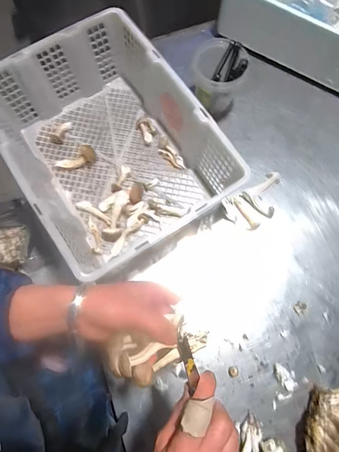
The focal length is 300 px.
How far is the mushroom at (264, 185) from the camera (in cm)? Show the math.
Opposite edges: (249, 195), (279, 174)
Actual size: about 8.6 cm
Size in the image = sqrt((279 - 249)^2 + (195 - 174)^2) = 37 px
Depth = focal length * actual size / size in the image = 300 * 8.6 / 37 = 69.7 cm
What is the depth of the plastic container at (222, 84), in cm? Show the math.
Opposite edges: (218, 38), (218, 120)
Actual size: about 19.0 cm
Size in the image = 120 - 38 = 82 px
Depth = focal length * actual size / size in the image = 300 * 19.0 / 82 = 69.5 cm
